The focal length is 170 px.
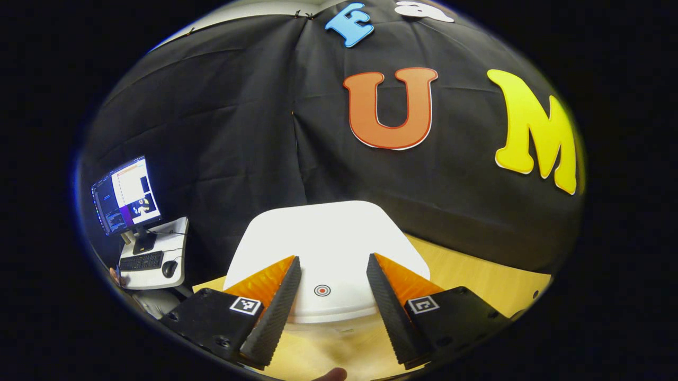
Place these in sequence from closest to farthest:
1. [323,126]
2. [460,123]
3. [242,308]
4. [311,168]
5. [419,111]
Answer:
[242,308] < [460,123] < [419,111] < [323,126] < [311,168]

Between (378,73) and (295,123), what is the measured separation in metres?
0.412

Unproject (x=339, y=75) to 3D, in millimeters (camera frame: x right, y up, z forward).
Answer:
(8, 490, 469)

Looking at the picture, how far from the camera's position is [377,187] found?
20.49 inches

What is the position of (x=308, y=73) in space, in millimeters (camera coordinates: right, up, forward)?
(-116, 557, 509)

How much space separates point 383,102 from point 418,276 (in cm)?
49.3

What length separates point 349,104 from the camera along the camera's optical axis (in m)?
0.481

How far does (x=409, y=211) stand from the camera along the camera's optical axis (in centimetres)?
47.8

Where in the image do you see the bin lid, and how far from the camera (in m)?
[323,238], 0.189 m

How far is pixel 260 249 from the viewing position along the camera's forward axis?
173 mm

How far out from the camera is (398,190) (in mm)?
477

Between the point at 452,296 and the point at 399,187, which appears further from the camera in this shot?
the point at 399,187

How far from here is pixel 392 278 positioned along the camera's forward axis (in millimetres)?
105

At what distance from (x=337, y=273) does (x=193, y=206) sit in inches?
32.97

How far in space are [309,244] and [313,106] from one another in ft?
1.934

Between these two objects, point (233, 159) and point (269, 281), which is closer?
point (269, 281)

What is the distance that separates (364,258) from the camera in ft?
0.519

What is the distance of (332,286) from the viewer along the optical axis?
5.10 inches
